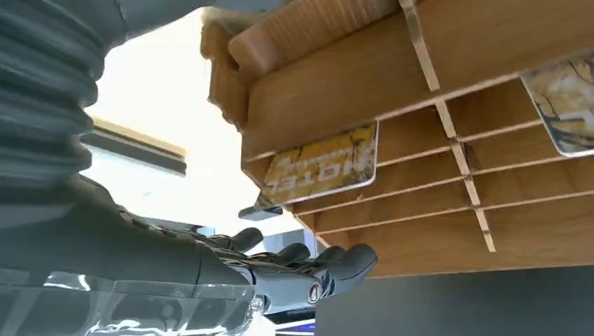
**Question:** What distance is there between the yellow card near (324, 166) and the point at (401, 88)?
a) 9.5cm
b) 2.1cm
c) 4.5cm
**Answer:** c

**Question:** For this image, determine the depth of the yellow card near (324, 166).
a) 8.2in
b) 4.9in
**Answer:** b

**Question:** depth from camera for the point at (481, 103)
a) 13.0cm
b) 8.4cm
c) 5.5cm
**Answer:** a

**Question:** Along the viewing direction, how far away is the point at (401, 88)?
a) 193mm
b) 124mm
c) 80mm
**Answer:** b

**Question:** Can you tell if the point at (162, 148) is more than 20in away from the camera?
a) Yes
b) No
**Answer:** b

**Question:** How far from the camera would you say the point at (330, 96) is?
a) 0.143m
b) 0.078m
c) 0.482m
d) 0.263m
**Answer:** a

